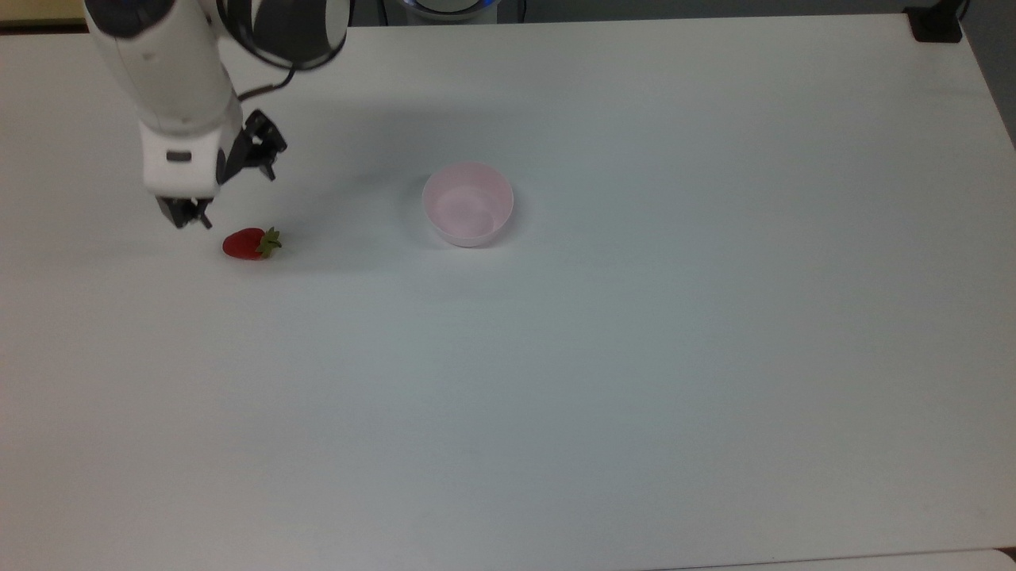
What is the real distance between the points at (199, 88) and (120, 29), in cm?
7.9
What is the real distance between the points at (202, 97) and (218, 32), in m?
0.062
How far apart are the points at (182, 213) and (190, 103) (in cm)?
19.4
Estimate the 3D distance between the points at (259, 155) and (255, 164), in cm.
1.1
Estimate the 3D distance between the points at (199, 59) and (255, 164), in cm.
23.1
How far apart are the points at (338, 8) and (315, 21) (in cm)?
2.5
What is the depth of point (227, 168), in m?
0.713
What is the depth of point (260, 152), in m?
0.810
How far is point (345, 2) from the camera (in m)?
0.610
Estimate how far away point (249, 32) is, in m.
0.601
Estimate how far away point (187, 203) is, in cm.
77.8
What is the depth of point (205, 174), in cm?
63.5
